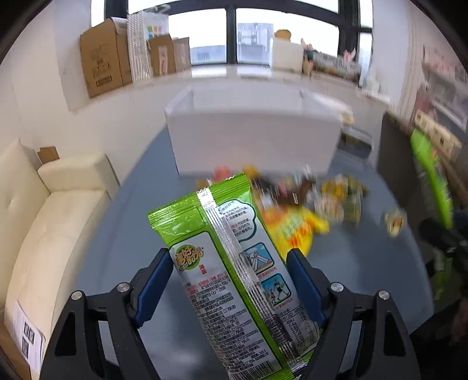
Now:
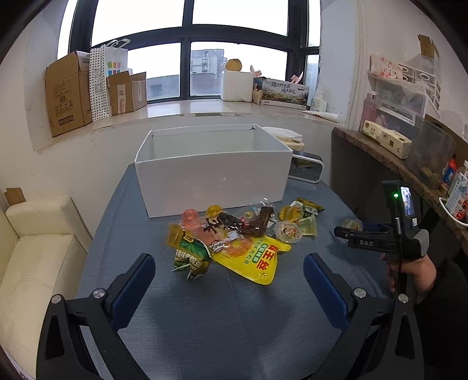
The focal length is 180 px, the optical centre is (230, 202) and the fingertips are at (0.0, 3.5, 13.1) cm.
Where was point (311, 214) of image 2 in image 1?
[355, 193]
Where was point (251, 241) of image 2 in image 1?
[285, 210]
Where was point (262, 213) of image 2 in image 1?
[303, 181]
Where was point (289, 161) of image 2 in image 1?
[338, 132]
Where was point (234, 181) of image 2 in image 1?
[276, 146]
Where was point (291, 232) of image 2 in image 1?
[332, 209]
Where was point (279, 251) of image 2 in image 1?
[315, 229]
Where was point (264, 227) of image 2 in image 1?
[303, 197]
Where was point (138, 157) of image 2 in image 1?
[173, 111]
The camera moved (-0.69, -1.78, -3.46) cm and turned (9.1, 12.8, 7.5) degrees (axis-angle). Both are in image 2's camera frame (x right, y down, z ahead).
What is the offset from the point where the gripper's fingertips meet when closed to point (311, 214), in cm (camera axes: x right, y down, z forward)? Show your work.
Same point in image 1: (355, 193)
Lens distortion: too large to triangulate
Depth ≈ 33.5 cm
Right of the camera ≈ 16.1 cm
Down from the camera ≈ 2.5 cm
Offset = (right, down, depth) - fingertips = (16.1, 2.5, 33.5) - (0.0, 3.5, 13.1) = (16.1, -1.0, 20.4) cm
Would closing now pinch that exact spot? no
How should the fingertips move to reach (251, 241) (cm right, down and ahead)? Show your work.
Same point in image 1: (285, 210)
Lens distortion: small
Without the rotation = (285, 210) rotated by (-9.1, -12.8, -7.5) degrees = (246, 234)
Parallax in y = 234 - 241 = -7 px, too small to triangulate
Depth ≈ 27.1 cm
Right of the camera = (x - centre x) * depth / focal length = (251 - 230) * 27.1 / 180 = 3.2 cm
Down from the camera = (y - centre y) * depth / focal length = (241 - 202) * 27.1 / 180 = 5.9 cm
Offset = (right, down, depth) - fingertips = (3.2, 5.9, 27.1) - (0.0, 3.5, 13.1) = (3.2, 2.4, 14.0) cm
Would closing now pinch that exact spot? no
